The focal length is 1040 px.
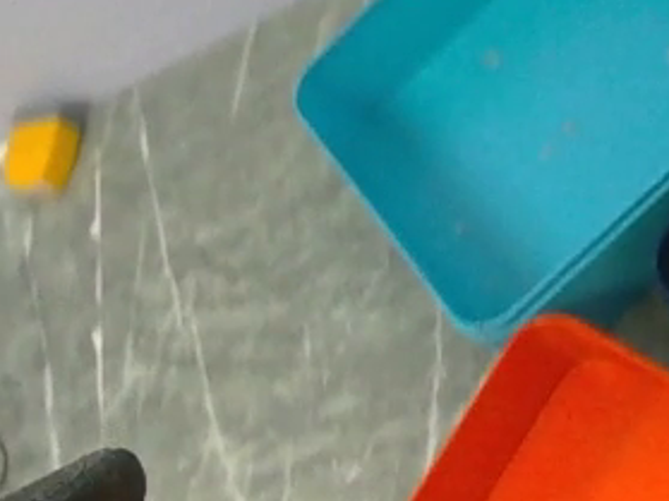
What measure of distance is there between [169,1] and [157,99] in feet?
0.211

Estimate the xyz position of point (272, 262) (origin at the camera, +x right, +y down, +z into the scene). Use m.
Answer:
(-0.031, 0.007, 0.563)

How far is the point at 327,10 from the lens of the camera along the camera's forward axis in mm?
613

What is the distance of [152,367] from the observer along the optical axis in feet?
1.915

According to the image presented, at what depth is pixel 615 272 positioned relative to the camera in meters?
0.411

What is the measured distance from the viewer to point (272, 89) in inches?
24.17

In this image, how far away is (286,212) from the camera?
57.1cm

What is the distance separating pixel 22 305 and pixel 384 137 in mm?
265

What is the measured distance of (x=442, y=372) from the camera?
47.7 centimetres

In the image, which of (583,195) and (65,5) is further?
(65,5)

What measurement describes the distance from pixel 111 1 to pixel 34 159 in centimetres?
11.5

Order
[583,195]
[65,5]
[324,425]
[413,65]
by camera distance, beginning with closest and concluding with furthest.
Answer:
[583,195] < [324,425] < [413,65] < [65,5]

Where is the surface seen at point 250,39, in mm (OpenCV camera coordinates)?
(-47, -123, 640)

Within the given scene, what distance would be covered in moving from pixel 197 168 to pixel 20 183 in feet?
0.427

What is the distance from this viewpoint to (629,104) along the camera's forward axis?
18.60 inches

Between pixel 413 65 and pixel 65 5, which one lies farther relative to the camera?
pixel 65 5

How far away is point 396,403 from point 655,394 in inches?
4.97

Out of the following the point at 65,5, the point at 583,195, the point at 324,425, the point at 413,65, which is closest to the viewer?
the point at 583,195

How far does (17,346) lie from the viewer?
653 mm

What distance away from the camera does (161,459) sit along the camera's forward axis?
0.556m

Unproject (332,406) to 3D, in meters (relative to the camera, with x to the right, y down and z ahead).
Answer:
(0.000, 0.076, 0.506)

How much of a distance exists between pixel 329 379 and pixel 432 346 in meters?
0.058
